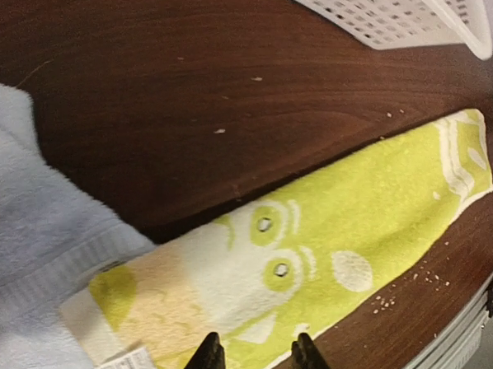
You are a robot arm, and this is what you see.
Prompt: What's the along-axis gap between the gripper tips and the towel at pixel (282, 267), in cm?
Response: 8.0 centimeters.

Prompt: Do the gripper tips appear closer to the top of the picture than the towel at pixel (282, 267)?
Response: No.

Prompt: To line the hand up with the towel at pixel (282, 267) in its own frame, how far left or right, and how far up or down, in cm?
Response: Right by 1.6 centimeters and down by 2.4 centimeters.

